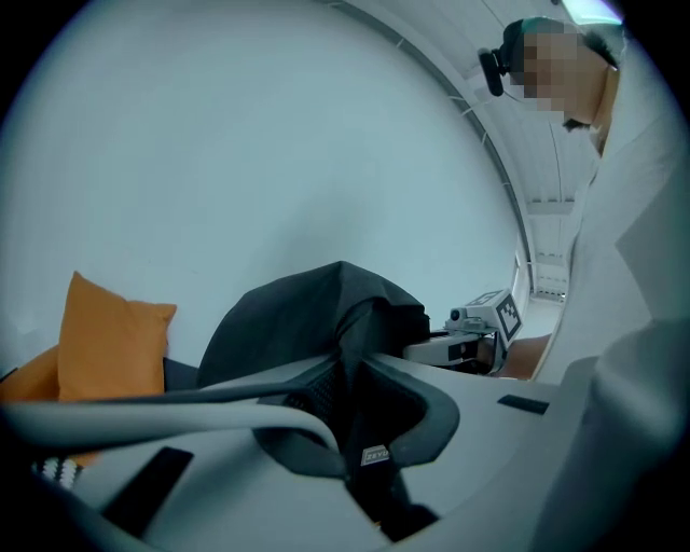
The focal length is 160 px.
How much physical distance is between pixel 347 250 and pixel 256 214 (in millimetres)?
311

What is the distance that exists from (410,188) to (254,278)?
730 mm

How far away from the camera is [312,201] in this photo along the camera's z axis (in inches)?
19.00

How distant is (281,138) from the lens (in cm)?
40.5

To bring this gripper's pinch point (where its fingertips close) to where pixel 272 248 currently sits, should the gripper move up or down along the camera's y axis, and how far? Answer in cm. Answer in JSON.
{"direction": "up", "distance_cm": 12.9}

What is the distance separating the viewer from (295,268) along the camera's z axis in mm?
484

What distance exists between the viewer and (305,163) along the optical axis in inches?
17.89

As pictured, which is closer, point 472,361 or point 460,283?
point 472,361

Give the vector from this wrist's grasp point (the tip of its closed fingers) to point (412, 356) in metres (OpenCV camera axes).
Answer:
(0.068, 0.039, 0.054)

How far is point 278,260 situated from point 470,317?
0.471 metres

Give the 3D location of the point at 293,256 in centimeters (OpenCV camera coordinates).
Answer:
(-15.5, -5.6, 47.6)

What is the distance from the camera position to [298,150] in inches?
17.19

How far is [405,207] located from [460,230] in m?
0.532

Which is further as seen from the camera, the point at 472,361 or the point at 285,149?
the point at 285,149

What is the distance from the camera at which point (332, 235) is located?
1.726 ft

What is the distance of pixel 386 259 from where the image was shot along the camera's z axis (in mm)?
635

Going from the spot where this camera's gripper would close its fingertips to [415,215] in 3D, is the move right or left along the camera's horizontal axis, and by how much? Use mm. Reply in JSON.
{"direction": "right", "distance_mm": 317}

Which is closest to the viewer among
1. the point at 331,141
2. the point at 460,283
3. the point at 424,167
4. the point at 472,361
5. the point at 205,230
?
the point at 472,361

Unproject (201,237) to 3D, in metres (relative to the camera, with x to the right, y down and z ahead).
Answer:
(-0.389, -0.100, 0.350)

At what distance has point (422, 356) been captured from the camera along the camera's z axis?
0.162 meters

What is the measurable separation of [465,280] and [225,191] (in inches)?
52.90

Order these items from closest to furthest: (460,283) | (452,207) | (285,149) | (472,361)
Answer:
(472,361), (285,149), (452,207), (460,283)

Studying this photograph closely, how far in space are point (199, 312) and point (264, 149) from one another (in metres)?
0.514

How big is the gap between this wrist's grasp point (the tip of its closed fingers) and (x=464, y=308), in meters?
0.212

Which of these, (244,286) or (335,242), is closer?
(244,286)

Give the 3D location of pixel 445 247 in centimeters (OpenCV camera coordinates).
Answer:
(56.6, -15.2, 82.5)

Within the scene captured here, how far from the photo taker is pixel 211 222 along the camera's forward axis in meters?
0.359
